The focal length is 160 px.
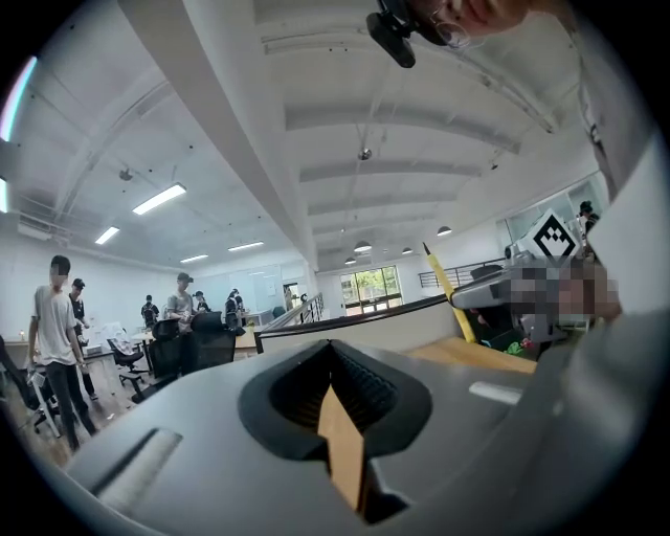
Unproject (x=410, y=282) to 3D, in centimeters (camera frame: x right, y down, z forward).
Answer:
(363.3, 74.6, 698.8)

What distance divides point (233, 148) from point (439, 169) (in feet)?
16.416

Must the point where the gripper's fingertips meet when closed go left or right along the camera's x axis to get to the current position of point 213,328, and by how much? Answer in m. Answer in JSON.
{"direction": "left", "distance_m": 1.032}

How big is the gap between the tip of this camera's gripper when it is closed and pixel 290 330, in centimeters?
96.4

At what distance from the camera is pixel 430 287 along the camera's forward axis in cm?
690.6

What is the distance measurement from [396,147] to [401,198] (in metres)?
2.307

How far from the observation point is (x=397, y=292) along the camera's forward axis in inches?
271.57

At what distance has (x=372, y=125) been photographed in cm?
214.9

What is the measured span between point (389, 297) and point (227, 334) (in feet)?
22.157

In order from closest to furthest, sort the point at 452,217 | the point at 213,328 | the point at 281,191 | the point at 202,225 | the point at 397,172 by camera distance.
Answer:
the point at 213,328 → the point at 281,191 → the point at 397,172 → the point at 202,225 → the point at 452,217

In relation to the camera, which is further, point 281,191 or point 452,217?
point 452,217

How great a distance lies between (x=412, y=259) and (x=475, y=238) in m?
2.935

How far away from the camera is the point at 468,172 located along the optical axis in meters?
3.622

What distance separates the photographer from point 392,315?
3.113ft

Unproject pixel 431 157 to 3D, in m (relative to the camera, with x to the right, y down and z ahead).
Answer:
(2.526, -2.812, 3.207)

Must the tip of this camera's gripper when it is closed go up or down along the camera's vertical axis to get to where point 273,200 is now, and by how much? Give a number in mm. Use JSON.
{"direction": "up", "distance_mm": 728}

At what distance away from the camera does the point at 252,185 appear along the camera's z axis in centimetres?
118.4

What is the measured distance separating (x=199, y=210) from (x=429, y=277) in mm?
9129

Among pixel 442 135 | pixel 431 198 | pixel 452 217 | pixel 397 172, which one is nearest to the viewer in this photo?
pixel 442 135

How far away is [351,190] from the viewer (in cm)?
413.6

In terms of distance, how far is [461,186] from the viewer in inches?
177.12

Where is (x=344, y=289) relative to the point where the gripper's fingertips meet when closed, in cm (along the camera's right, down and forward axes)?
(48.1, 96.6, 676.2)

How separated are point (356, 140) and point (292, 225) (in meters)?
2.167

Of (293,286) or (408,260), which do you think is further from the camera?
(408,260)

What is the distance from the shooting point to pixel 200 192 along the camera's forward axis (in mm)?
2734

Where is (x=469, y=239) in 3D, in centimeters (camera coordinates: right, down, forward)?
(561.6, -112.6, 531.0)

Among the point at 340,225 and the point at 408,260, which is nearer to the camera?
the point at 340,225
